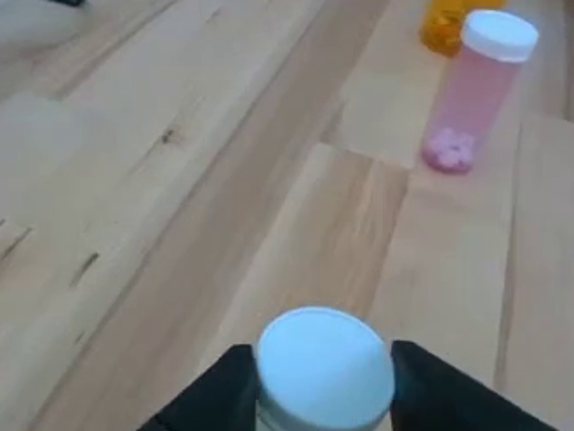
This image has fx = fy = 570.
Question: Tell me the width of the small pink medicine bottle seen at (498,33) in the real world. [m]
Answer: 0.023 meters.

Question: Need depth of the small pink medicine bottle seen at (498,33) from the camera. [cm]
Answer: 20.3 centimeters.

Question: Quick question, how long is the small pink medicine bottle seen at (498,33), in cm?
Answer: 6.6 centimeters.

